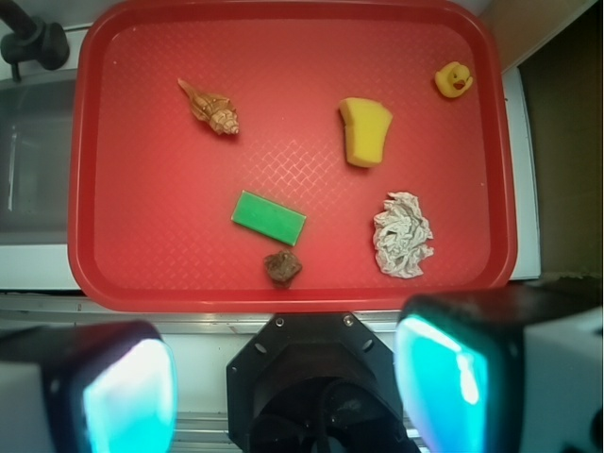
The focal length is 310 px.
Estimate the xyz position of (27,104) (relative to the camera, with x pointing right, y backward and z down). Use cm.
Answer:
(-26.2, -28.9, -12.8)

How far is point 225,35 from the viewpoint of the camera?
296 mm

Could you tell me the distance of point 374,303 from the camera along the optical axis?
272 millimetres

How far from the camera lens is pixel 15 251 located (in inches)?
11.03

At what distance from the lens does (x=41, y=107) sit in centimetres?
28.9

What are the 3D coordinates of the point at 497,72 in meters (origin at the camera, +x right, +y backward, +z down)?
(0.208, -0.287, -0.156)

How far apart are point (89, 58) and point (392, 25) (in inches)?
11.83

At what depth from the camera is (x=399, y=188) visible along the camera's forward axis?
292 millimetres

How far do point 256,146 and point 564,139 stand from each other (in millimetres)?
289

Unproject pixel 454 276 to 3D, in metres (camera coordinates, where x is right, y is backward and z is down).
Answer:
(0.158, -0.288, 0.043)

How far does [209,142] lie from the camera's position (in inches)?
11.40

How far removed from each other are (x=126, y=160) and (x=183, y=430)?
0.254 m

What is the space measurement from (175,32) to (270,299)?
0.275m

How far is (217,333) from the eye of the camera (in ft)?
0.916

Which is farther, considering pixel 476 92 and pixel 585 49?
pixel 476 92

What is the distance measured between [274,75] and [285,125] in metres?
0.051

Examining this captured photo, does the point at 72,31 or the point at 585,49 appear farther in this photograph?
the point at 72,31

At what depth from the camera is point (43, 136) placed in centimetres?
28.7

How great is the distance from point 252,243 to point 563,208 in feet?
0.965

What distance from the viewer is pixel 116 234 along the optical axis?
0.282 m
